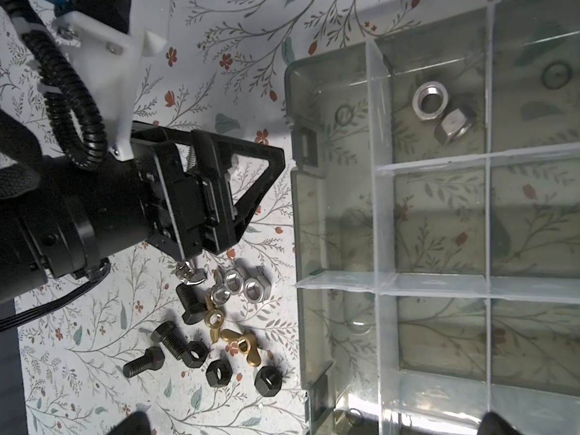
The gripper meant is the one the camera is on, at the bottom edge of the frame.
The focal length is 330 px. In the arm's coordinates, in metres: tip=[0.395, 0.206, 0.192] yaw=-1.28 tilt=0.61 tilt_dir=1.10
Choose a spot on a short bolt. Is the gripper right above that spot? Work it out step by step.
Short bolt: pixel (196, 309)
Spot straight below the gripper: (417, 299)
Error right in the image ≈ -0.216 m
Error up in the image ≈ -0.027 m
Image right, in the arm's axes = (cos(yaw), sin(yaw)) = (cos(-1.28), sin(-1.28)) = (0.287, -0.958)
Image up, in the arm's axes = (-sin(yaw), cos(yaw)) = (0.958, 0.287)
Move = error right × image right + error up × image up = -0.216 × (0.287, -0.958) + (-0.027) × (0.958, 0.287) = (-0.088, 0.199) m
Target = tip + move = (0.395, 0.206) + (-0.088, 0.199) = (0.307, 0.405) m
Distance to move = √((-0.088)² + 0.199²) = 0.218 m
Lined up (within 0.02 m)? 0.218 ≥ 0.02, so no
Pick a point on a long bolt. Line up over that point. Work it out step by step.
Long bolt: pixel (151, 361)
Spot straight below the gripper: (417, 299)
Error right in the image ≈ -0.294 m
Error up in the image ≈ -0.094 m
Image right, in the arm's axes = (cos(yaw), sin(yaw)) = (cos(-1.28), sin(-1.28)) = (0.287, -0.958)
Image up, in the arm's axes = (-sin(yaw), cos(yaw)) = (0.958, 0.287)
Move = error right × image right + error up × image up = -0.294 × (0.287, -0.958) + (-0.094) × (0.958, 0.287) = (-0.174, 0.255) m
Target = tip + move = (0.395, 0.206) + (-0.174, 0.255) = (0.221, 0.461) m
Distance to move = √((-0.174)² + 0.255²) = 0.309 m
Lined up already (within 0.02 m)? 0.309 ≥ 0.02, so no
